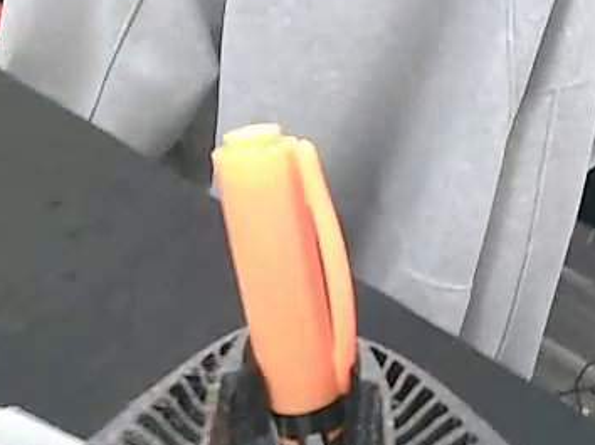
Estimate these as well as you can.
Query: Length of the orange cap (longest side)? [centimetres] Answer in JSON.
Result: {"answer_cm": 4.9}
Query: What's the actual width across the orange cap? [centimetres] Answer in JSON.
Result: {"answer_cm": 1.9}
